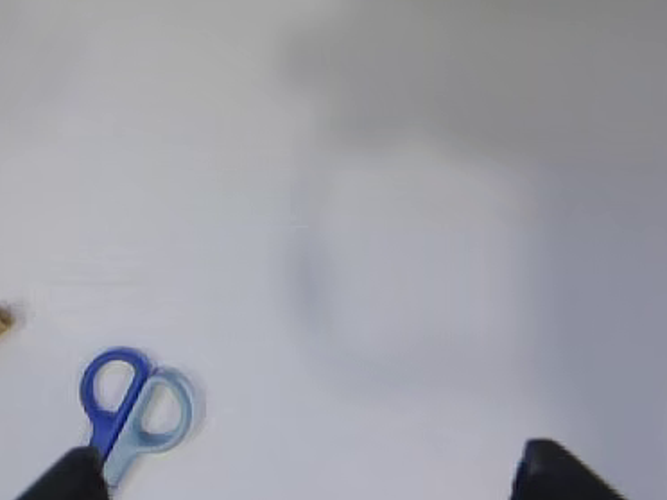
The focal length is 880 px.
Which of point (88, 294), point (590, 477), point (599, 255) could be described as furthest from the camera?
point (88, 294)

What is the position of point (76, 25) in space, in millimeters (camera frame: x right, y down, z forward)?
(-115, -100, 398)

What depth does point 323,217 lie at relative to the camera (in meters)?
0.376

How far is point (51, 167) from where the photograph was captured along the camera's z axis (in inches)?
15.63

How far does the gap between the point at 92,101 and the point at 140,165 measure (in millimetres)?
37

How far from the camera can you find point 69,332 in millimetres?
392

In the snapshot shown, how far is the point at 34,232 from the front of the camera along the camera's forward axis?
397 mm

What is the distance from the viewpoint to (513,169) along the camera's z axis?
36.3 centimetres

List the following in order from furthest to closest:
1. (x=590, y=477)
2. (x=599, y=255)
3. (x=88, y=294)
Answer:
(x=88, y=294)
(x=599, y=255)
(x=590, y=477)

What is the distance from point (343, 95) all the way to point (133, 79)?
0.095 meters

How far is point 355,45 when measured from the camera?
0.376m

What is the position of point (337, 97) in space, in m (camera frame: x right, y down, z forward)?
(0.002, -0.065, 0.377)

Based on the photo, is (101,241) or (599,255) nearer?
(599,255)

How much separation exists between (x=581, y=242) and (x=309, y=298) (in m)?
0.114

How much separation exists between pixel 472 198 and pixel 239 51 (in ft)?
0.391

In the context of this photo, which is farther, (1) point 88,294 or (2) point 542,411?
(1) point 88,294

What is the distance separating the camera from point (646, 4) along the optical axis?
357mm

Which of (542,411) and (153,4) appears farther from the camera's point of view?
(153,4)

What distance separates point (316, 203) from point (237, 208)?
0.035 m

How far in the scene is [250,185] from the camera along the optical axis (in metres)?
0.382

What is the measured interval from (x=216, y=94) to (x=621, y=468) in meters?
0.230

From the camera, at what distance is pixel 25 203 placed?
0.398m

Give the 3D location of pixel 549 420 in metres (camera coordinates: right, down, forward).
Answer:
(0.087, 0.069, 0.357)
